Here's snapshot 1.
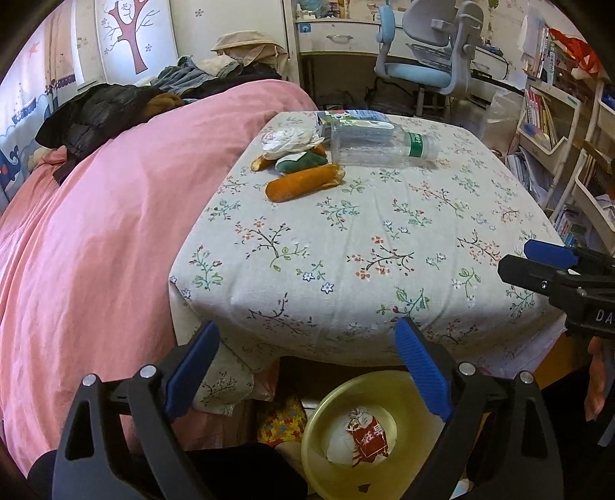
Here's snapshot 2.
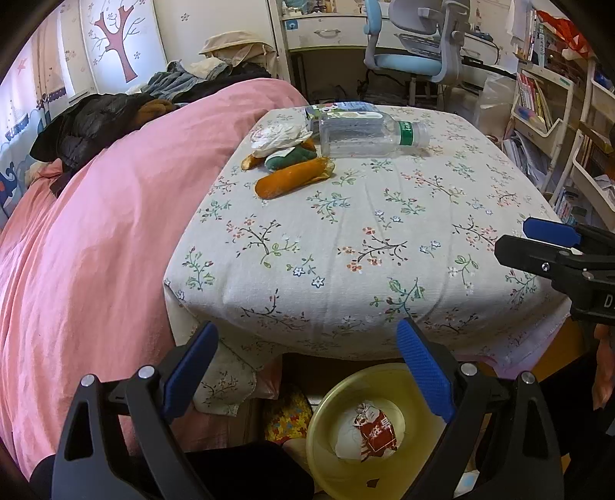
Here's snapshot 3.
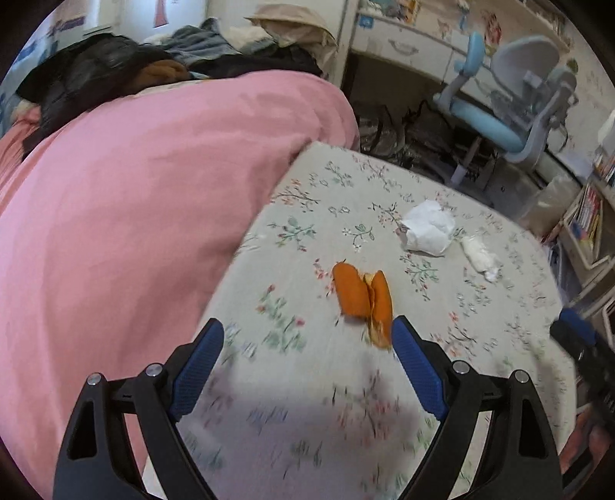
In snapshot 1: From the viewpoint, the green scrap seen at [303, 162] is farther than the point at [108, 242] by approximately 0.086 meters.
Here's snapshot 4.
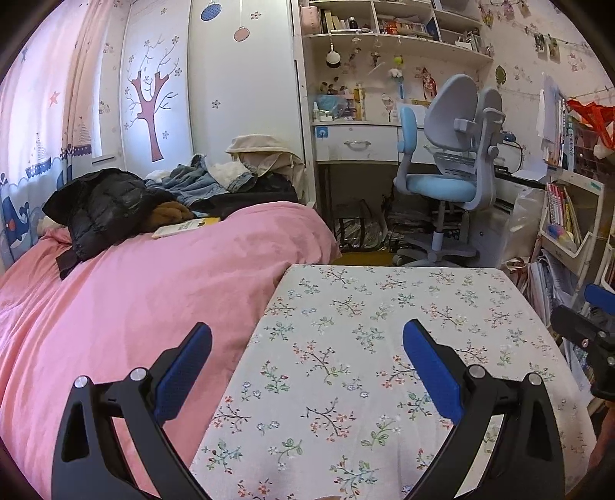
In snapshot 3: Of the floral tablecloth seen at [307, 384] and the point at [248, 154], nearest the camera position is the floral tablecloth seen at [307, 384].
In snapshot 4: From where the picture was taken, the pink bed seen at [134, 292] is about 0.339 meters away.
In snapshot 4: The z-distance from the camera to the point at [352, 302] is 0.386 meters.
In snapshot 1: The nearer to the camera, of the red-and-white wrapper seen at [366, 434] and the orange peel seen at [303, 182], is the orange peel.
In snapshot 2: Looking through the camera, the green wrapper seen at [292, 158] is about 0.266 meters away.
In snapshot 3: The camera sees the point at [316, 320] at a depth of 0.168 meters.
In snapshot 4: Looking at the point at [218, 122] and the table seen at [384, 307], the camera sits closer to the table seen at [384, 307].
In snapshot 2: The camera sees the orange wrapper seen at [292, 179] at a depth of 0.250 meters.
